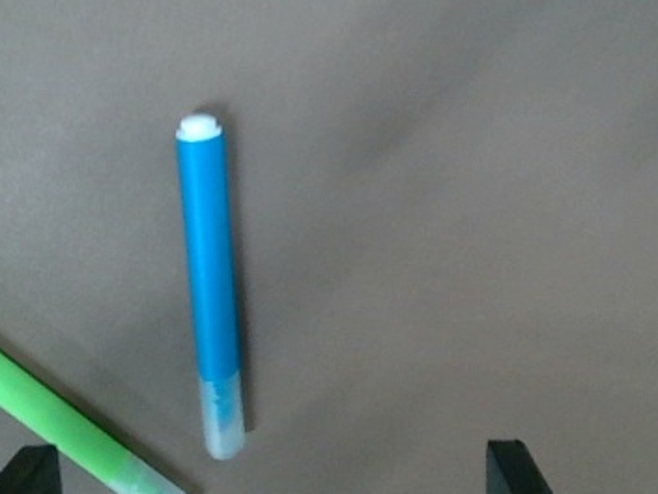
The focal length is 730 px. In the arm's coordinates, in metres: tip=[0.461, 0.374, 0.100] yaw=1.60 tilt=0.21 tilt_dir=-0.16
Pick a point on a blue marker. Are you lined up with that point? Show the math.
Blue marker: at (212, 279)
Spot straight below the gripper: (301, 258)
Offset right in the picture ≈ -0.031 m
Offset up in the picture ≈ -0.001 m
Picture right, in the arm's axes = (cos(yaw), sin(yaw)) = (cos(1.60), sin(1.60)) = (-0.029, 1.000)
Picture up, in the arm's axes = (-sin(yaw), cos(yaw)) = (-1.000, -0.029)
Move = offset right * picture right + offset up * picture up = -0.031 * (-0.029, 1.000) + (-0.001) * (-1.000, -0.029) = (0.002, -0.031) m
Goal = tip + move = (0.461, 0.374) + (0.002, -0.031) = (0.463, 0.343) m
Length of the move = sqrt(0.002^2 + (-0.031)^2) = 0.031 m
Lined up (within 0.02 m)? 0.031 >= 0.02, so no
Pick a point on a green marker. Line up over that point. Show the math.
Green marker: at (47, 416)
Spot straight below the gripper: (301, 258)
Offset right in the picture ≈ -0.097 m
Offset up in the picture ≈ -0.057 m
Picture right, in the arm's axes = (cos(yaw), sin(yaw)) = (cos(1.60), sin(1.60)) = (-0.029, 1.000)
Picture up, in the arm's axes = (-sin(yaw), cos(yaw)) = (-1.000, -0.029)
Move = offset right * picture right + offset up * picture up = -0.097 * (-0.029, 1.000) + (-0.057) * (-1.000, -0.029) = (0.060, -0.095) m
Goal = tip + move = (0.461, 0.374) + (0.060, -0.095) = (0.521, 0.279) m
Length of the move = sqrt(0.060^2 + (-0.095)^2) = 0.112 m
Lined up to begin with (within 0.02 m)? 0.112 >= 0.02, so no
